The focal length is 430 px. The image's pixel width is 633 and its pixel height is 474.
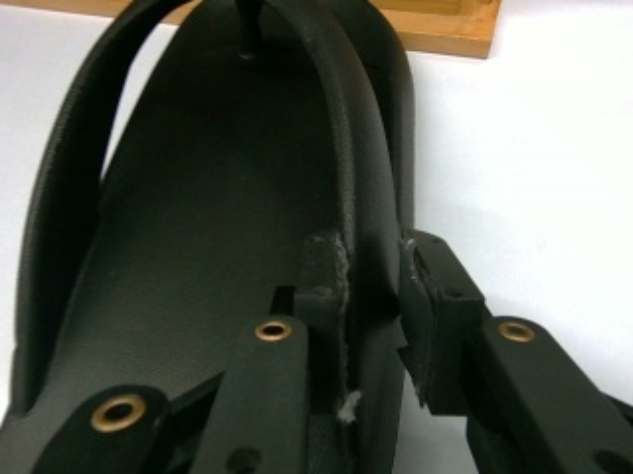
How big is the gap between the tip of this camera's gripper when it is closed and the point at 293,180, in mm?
53

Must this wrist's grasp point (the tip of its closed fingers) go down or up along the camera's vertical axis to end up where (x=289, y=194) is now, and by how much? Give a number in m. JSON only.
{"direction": "up", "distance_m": 0.021}

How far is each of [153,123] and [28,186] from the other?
0.061 m

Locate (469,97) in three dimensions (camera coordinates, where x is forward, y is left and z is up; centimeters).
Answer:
(19.0, -6.9, 6.3)

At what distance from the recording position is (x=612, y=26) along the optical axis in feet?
0.688

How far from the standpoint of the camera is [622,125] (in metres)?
0.170

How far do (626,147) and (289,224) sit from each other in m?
0.136

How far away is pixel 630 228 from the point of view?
0.142 metres

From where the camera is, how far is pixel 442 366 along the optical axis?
71 mm

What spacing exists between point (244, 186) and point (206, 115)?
0.043 metres

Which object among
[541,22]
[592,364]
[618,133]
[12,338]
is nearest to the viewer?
[592,364]

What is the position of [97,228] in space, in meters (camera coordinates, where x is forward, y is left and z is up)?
(0.163, 0.081, 0.003)

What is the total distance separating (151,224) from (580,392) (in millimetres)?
142

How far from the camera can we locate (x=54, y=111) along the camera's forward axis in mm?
219

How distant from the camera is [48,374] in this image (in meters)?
0.123

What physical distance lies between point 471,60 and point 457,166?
7.3cm

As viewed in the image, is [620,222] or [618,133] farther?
[618,133]

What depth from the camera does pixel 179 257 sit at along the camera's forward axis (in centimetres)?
14.2

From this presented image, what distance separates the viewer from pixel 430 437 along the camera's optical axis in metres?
0.114

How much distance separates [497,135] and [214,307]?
13.1cm

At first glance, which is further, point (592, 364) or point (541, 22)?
point (541, 22)

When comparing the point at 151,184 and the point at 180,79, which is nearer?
the point at 151,184

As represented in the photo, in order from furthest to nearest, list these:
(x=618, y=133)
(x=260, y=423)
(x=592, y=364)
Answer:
(x=618, y=133) → (x=592, y=364) → (x=260, y=423)

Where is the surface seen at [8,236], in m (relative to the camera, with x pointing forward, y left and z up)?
(0.173, 0.121, 0.000)

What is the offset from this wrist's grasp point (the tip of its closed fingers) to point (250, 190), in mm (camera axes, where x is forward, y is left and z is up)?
(44, 37, 23)

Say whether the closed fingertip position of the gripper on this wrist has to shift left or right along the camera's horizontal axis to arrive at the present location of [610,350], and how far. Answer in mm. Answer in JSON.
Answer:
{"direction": "right", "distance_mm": 71}

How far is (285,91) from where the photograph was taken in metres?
0.178
